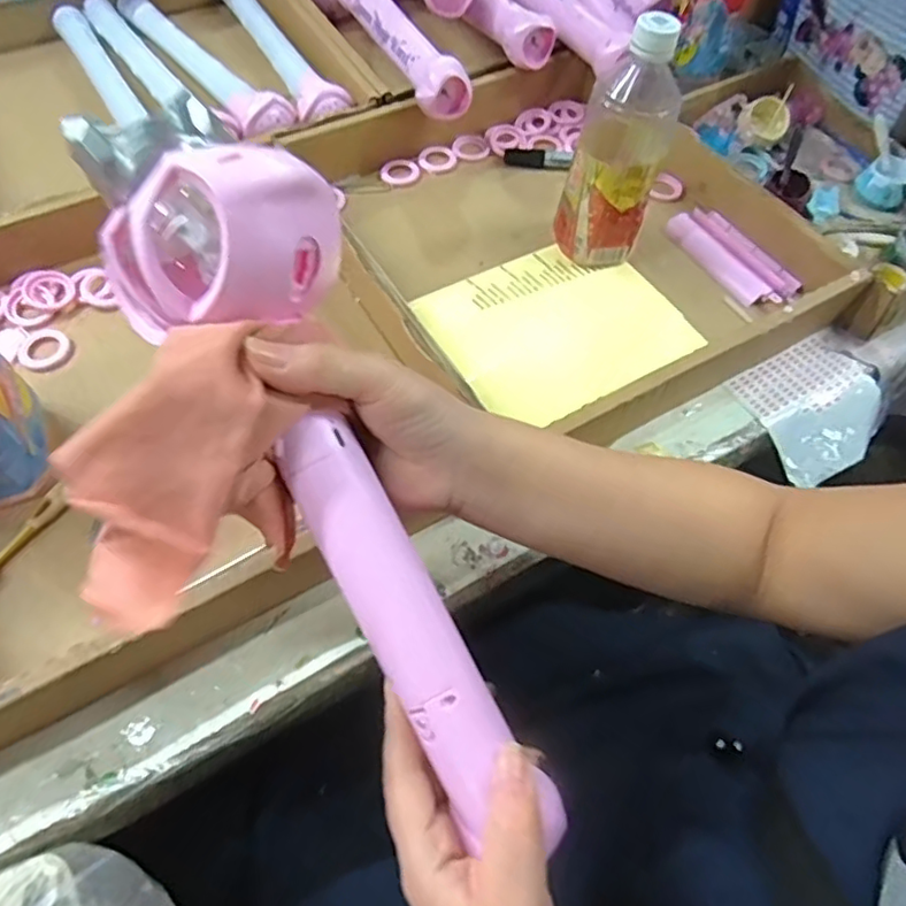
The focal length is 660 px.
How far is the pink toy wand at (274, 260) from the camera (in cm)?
27.9
